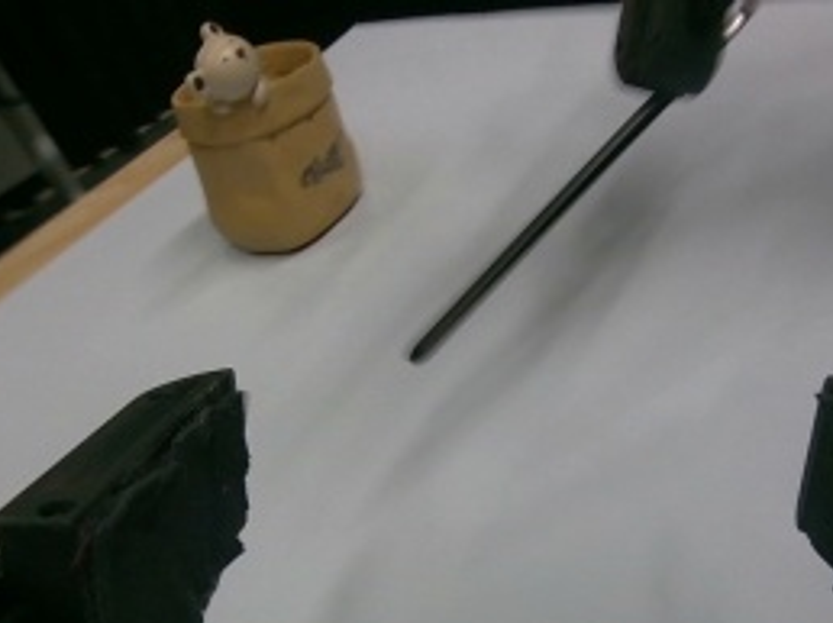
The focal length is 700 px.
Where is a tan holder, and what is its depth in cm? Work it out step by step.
Position in the image: (276, 159)
Endpoints: (196, 177), (339, 126)
Apparent size = sqrt((339 - 196)^2 + (177 - 126)^2) = 152 px
Physical size ≈ 7.5 cm
Distance = focal length * physical size / apparent size = 700 * 7.5 / 152 = 34.5 cm
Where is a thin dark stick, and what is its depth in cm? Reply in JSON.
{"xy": [660, 101], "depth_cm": 21.2}
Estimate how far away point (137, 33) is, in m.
2.00
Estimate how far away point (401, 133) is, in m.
0.43
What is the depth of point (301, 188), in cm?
34.3
